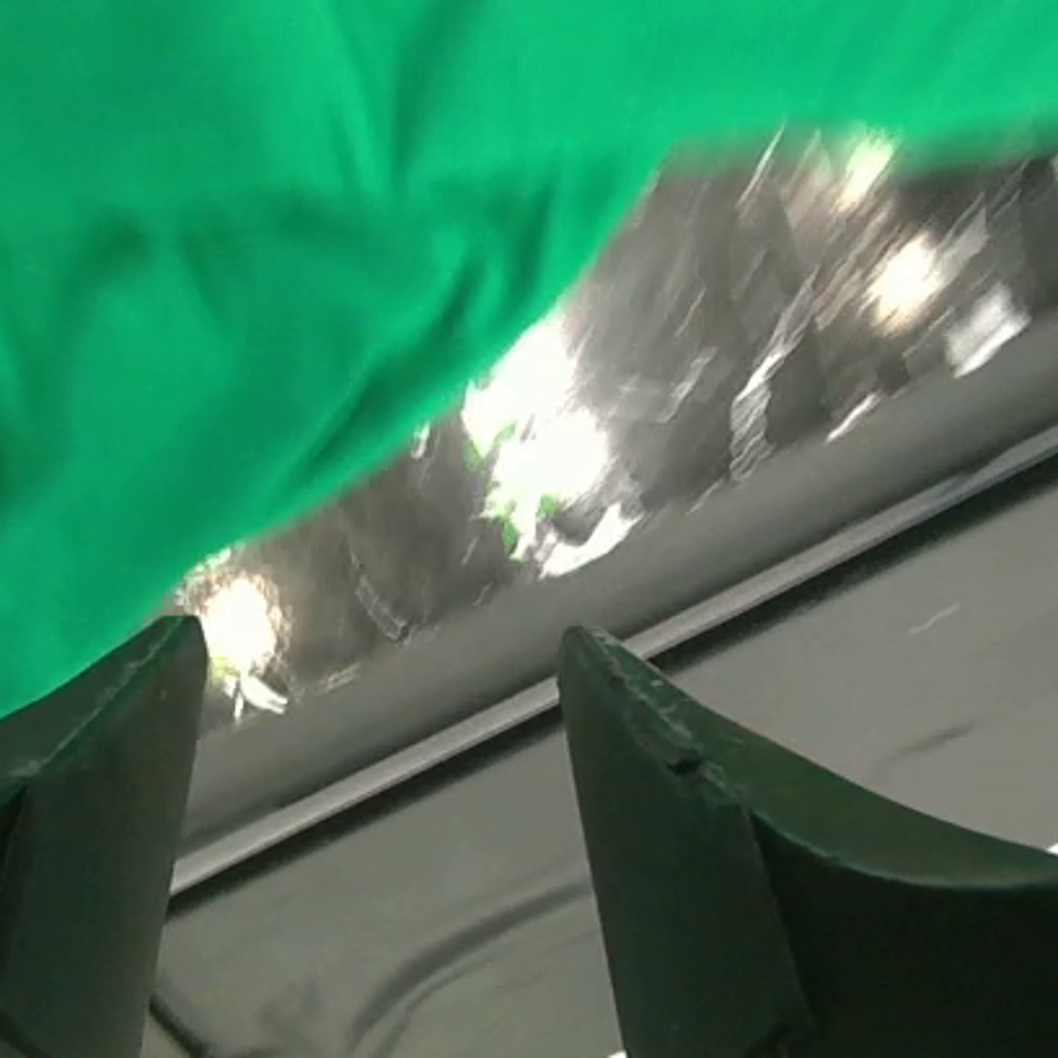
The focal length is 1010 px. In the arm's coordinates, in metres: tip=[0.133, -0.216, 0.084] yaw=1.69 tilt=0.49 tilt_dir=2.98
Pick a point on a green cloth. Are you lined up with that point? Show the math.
Green cloth: pixel (24, 239)
Spot straight below the gripper: (335, 478)
Offset right in the image ≈ -0.058 m
Offset up in the image ≈ 0.050 m
Image right, in the arm's axes = (cos(yaw), sin(yaw)) = (cos(1.69), sin(1.69)) = (-0.119, 0.993)
Image up, in the arm's axes = (-sin(yaw), cos(yaw)) = (-0.993, -0.119)
Move = offset right × image right + offset up × image up = -0.058 × (-0.119, 0.993) + 0.050 × (-0.993, -0.119) = (-0.043, -0.064) m
New position = tip + move = (0.133, -0.216) + (-0.043, -0.064) = (0.090, -0.280) m
Distance to move = √((-0.043)² + (-0.064)²) = 0.077 m
Lined up (within 0.02 m)? 0.077 ≥ 0.02, so no
